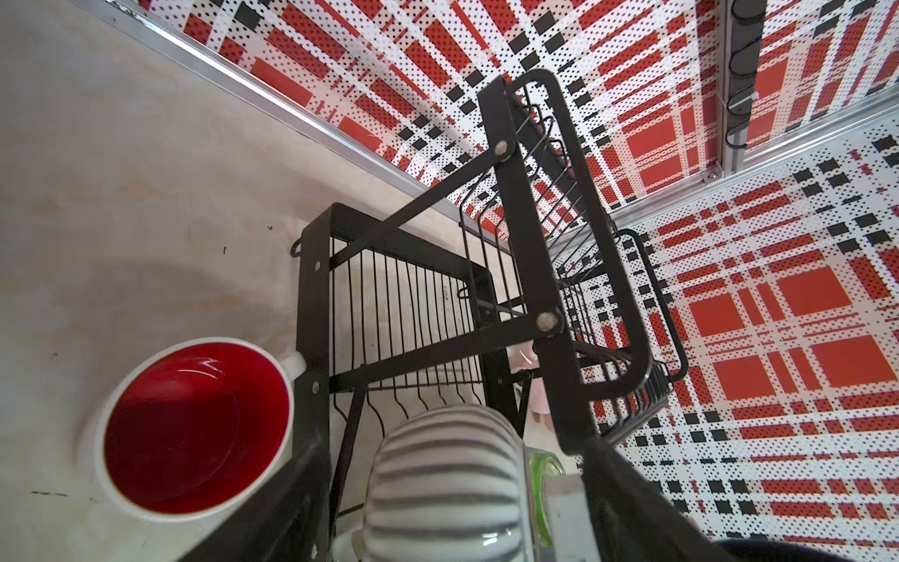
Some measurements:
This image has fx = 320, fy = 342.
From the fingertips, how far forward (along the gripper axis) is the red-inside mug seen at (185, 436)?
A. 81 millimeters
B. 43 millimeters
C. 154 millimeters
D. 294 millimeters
A. 81 millimeters
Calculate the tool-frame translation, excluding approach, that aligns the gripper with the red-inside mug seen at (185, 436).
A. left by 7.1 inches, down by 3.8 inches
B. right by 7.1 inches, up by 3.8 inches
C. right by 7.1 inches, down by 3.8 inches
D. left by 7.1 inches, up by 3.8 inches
A. left by 7.1 inches, down by 3.8 inches
